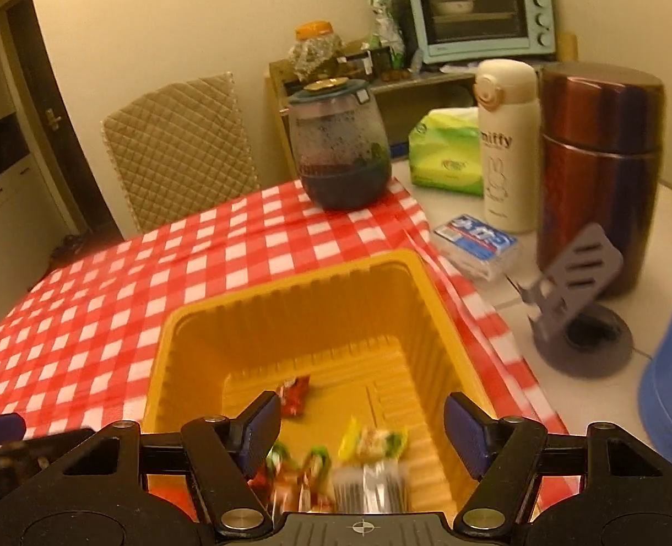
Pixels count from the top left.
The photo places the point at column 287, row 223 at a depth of 55.2 cm.
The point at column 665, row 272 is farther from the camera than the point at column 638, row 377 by 7.5 cm.
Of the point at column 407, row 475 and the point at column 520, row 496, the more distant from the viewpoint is the point at column 407, row 475.
